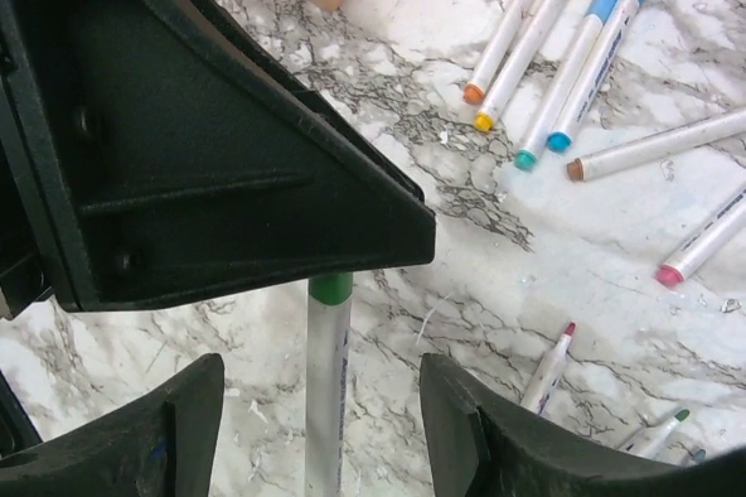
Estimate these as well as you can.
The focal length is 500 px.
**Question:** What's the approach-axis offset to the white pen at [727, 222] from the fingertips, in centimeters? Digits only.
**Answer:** 10

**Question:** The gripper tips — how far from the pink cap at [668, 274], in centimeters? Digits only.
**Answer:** 21

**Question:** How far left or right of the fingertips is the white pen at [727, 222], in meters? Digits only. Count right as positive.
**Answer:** 0.20

